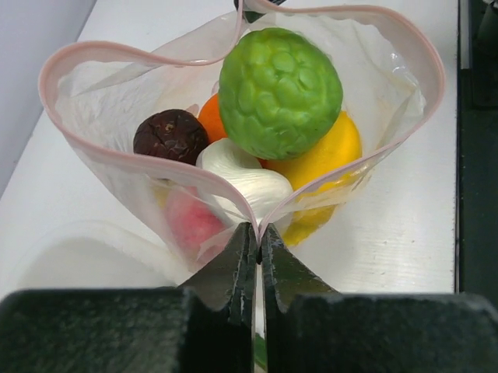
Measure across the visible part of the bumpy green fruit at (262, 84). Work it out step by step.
Real size ≈ 6.8 cm
Opposite edges: (227, 56), (325, 134)
Size in pixels = √((325 - 227)² + (134 - 56)²) = 125 px
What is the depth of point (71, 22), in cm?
71.6
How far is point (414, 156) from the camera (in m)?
0.41
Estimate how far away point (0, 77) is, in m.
0.59
